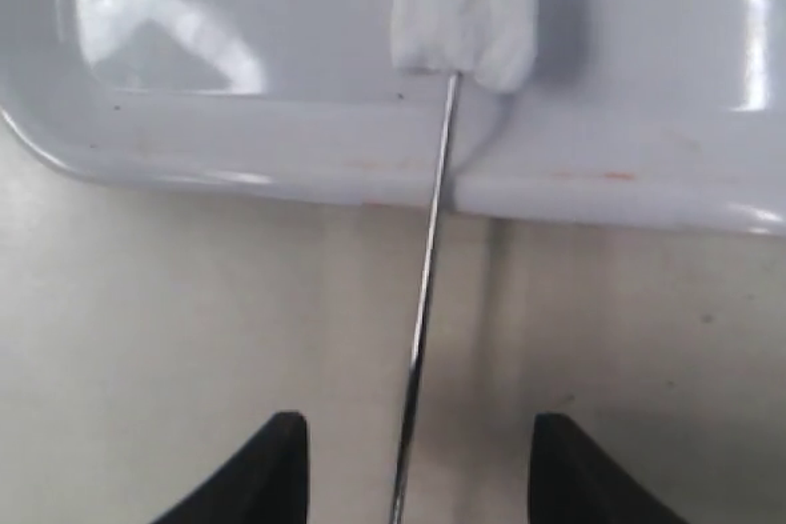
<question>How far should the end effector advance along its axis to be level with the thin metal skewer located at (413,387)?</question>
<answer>The along-axis distance from the fingertips to the thin metal skewer located at (413,387) works out to 3.0 centimeters.</answer>
